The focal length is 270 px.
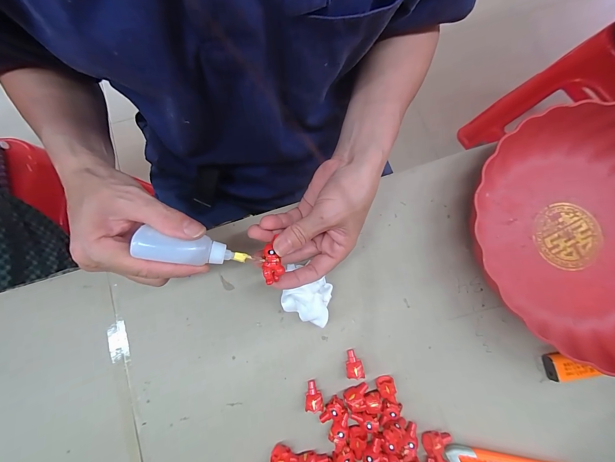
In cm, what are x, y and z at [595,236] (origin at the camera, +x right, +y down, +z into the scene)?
(30.3, 0.6, 28.6)

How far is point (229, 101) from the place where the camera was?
0.748 ft

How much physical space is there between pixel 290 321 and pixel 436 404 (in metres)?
0.163

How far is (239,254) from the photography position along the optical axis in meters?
0.219

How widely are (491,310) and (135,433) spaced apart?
1.198ft

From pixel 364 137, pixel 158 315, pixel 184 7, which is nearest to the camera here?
pixel 184 7

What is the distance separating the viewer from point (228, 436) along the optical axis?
10.02 inches

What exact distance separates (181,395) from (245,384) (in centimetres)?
6.1

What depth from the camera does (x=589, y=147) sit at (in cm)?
29.5

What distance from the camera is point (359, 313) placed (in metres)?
0.277

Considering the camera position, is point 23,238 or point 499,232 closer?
point 499,232

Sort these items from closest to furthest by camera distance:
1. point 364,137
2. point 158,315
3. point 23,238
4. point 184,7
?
point 184,7, point 364,137, point 158,315, point 23,238

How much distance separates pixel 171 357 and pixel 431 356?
257 millimetres

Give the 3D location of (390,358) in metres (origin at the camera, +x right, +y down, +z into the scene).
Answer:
(0.083, 0.127, 0.270)

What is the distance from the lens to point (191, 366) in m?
0.265

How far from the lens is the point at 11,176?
53.3cm

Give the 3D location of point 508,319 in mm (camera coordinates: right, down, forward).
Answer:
(205, 90, 277)

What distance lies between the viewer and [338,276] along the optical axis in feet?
0.932

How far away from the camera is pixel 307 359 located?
0.879 feet

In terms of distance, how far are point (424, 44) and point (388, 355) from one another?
1.065ft

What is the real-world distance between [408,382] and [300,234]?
0.600 ft

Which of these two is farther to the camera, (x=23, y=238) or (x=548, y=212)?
(x=23, y=238)
